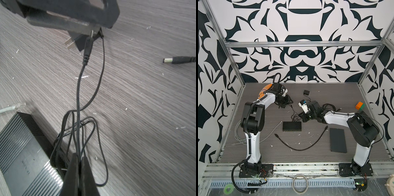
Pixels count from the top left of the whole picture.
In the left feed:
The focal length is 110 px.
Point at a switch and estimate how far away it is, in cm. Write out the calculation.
Pixel: (24, 152)
Edges: (0, 170), (52, 147)
Apparent size = sqrt((52 - 0)^2 + (170 - 147)^2) = 57 px
True size: about 7.5 cm
Distance = focal length * true size / apparent size = 110 * 7.5 / 57 = 14.5 cm
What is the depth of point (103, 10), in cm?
9.0
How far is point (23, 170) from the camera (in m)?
0.141
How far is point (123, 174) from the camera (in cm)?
12.7
